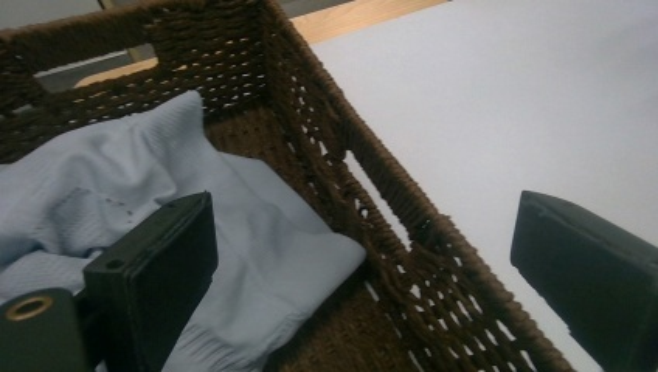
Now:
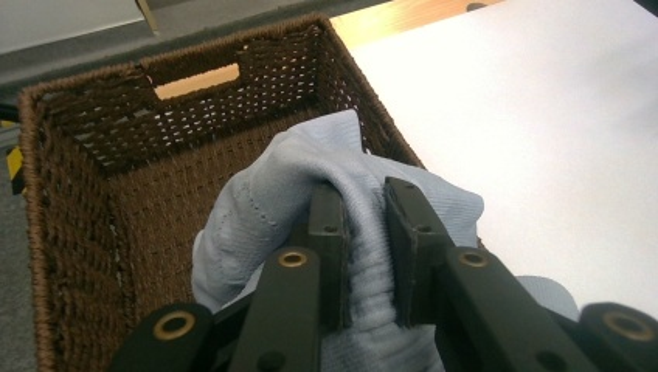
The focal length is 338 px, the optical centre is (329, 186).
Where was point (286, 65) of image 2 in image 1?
[220, 49]
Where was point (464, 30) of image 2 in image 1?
[446, 18]
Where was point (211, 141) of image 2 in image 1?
hidden
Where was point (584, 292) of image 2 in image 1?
hidden
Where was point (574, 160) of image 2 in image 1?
[595, 151]
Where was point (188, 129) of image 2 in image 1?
hidden
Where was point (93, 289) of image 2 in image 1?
out of view
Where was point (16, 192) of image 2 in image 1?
out of view
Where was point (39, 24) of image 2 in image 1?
hidden
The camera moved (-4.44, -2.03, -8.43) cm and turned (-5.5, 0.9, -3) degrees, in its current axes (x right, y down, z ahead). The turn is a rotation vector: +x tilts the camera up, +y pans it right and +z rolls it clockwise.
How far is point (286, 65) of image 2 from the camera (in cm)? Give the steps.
Match in image 1: (220, 49)
Lens distortion: small
Without the rotation = (220, 49) rotated by (5.5, -0.9, 3) degrees = (217, 3)
Disparity in x = 217 - 286 = -69 px
Pixels from centre = 217 - 329 = -112 px
Depth = (focal length × move right - pixels from centre × move ahead) / disparity = (338 × (-4.44) - (-112) × (-8.43)) / (-69) = (-1500.72 - 944.16) / (-69) = -2444.88 / (-69) = 35.4 cm
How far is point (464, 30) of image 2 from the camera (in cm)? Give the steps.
Match in image 1: (446, 18)
Lens distortion: small
Without the rotation = (446, 18) rotated by (5.5, -0.9, 3) degrees = (456, -17)
Disparity in y = -17 - 30 = -47 px
Pixels from centre = -17 - 186 = -203 px
Depth = (focal length × move down - pixels from centre × move ahead) / disparity = (338 × (-2.03) - (-203) × (-8.43)) / (-47) = (-686.14 - 1711.29) / (-47) = -2397.43 / (-47) = 51.0 cm
